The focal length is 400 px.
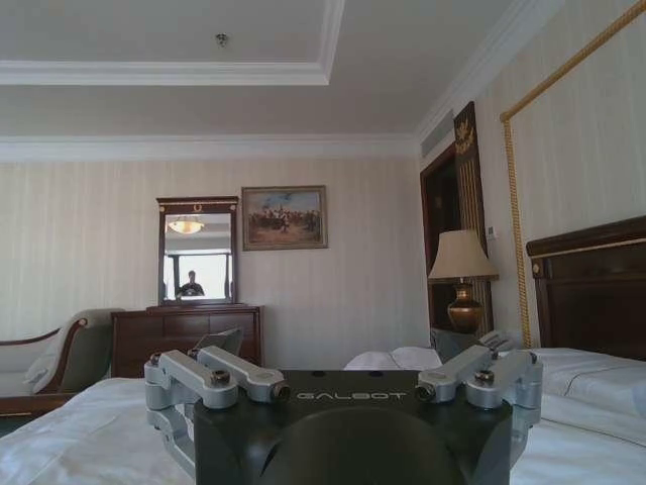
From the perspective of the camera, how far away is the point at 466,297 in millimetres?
2447

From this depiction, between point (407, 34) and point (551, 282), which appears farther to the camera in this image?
point (407, 34)

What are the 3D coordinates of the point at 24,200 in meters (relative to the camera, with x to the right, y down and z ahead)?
(-2.700, -0.412, 3.603)

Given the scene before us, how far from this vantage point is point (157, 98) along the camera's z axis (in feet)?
9.822

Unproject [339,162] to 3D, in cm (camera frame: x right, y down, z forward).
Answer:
(20.9, -81.6, 388.3)

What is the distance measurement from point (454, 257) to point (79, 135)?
342.5cm

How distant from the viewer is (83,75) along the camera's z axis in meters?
2.748

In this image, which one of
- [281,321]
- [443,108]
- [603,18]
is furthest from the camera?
[281,321]

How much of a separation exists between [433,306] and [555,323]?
69.19 inches

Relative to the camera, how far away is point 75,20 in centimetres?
229.6

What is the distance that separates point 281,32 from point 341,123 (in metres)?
1.231

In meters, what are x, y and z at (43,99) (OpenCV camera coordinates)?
(-2.059, -1.095, 2.939)

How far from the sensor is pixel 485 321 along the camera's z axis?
259.2 cm

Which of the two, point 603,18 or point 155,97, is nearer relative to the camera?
point 603,18

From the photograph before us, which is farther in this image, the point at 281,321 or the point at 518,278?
the point at 281,321

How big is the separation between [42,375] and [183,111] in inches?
89.03

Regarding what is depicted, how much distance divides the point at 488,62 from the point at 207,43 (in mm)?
1840

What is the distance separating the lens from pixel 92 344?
3.067m

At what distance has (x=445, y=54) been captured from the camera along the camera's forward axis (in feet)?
8.609

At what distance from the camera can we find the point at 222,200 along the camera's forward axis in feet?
12.024

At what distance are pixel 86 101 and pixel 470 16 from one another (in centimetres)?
276.7

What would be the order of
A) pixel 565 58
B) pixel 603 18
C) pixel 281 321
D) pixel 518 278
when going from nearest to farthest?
pixel 603 18 < pixel 565 58 < pixel 518 278 < pixel 281 321

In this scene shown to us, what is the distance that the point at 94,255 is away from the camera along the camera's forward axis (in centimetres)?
359.1
